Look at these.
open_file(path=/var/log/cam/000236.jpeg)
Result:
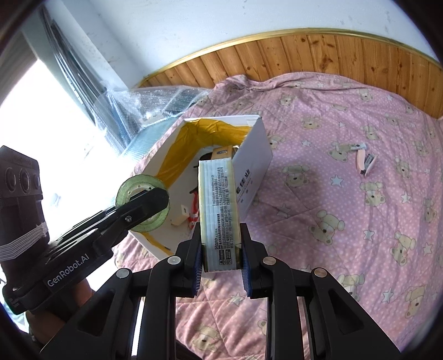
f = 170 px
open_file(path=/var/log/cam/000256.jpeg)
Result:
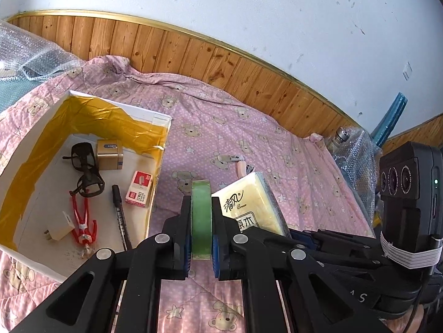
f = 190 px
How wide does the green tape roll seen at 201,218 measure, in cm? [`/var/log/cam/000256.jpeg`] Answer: 1.1
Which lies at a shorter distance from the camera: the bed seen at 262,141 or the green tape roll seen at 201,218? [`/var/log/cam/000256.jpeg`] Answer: green tape roll
